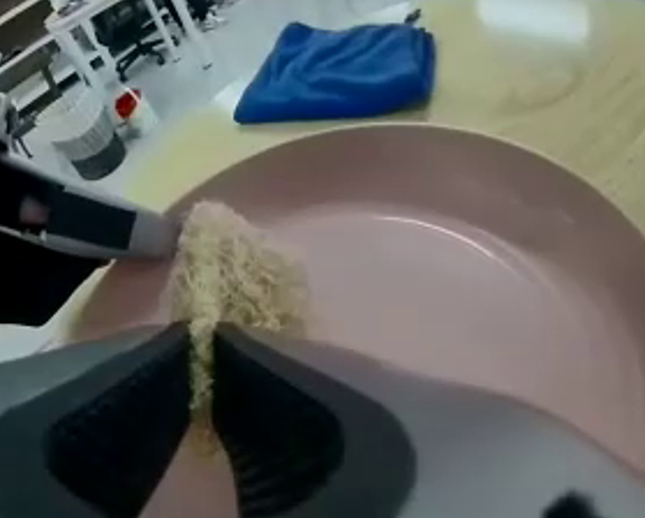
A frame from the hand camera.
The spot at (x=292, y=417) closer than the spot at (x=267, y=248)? Yes
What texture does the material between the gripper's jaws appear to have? Stringy, tangled and fibrous
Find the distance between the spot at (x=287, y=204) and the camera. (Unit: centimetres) The spot at (x=287, y=204) sits 20.3 cm from the camera.
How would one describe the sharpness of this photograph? The photograph is somewhat soft and blurry, with little fine detail.
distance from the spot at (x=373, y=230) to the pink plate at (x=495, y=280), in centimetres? Between the spot at (x=373, y=230) and the pink plate at (x=495, y=280), the distance is 6.4 cm.
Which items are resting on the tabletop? A round pink dish and a folded blue cloth
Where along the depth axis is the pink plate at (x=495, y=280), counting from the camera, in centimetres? Relative to the camera, the pink plate at (x=495, y=280) sits at a depth of 16.5 cm.
